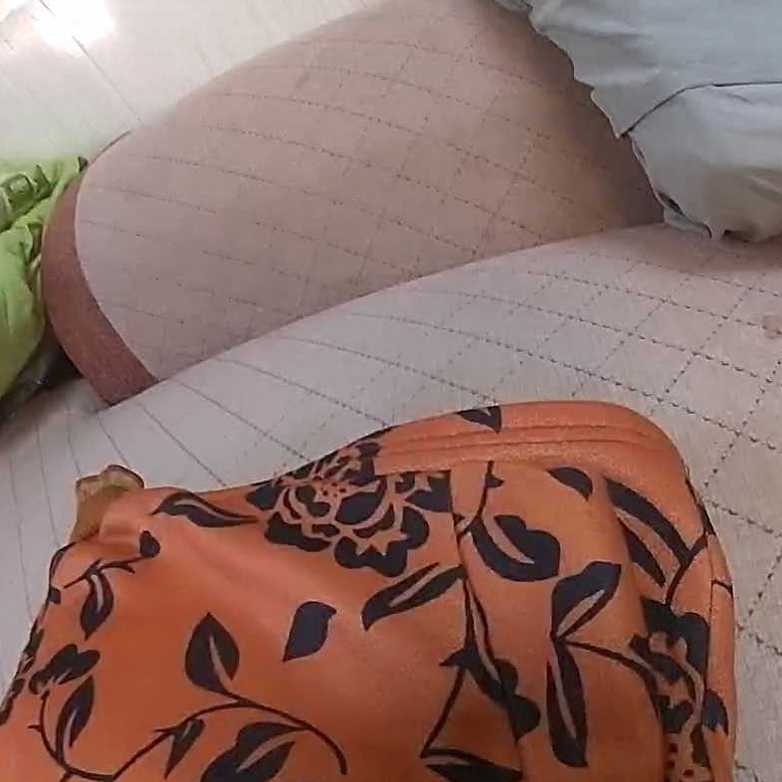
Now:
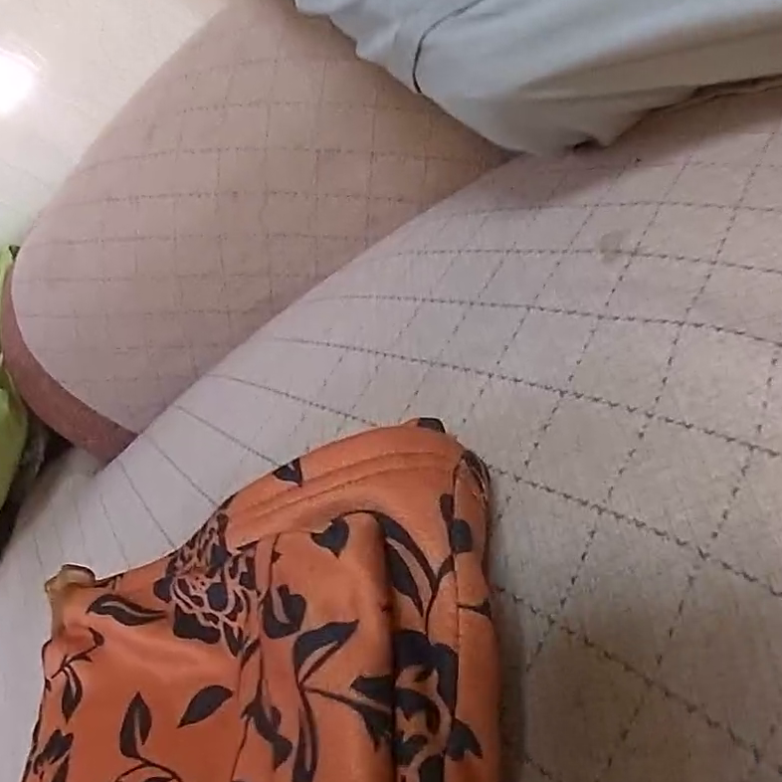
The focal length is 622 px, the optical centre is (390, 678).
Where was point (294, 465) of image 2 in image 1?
[491, 410]
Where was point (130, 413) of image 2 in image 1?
[161, 357]
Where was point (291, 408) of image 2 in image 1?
[403, 378]
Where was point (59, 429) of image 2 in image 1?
[73, 354]
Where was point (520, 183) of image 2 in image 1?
[666, 247]
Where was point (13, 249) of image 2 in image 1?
[83, 160]
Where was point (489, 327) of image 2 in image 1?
[652, 359]
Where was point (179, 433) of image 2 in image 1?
[232, 382]
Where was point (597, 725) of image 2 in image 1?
out of view
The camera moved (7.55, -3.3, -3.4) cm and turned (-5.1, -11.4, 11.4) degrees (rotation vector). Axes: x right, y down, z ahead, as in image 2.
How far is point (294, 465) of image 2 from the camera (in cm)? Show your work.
In image 1: (491, 410)
Lens distortion: too large to triangulate
Depth ≈ 19.3 cm
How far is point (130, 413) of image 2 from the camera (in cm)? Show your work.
In image 1: (161, 357)
Lens distortion: too large to triangulate
Depth ≈ 46.7 cm
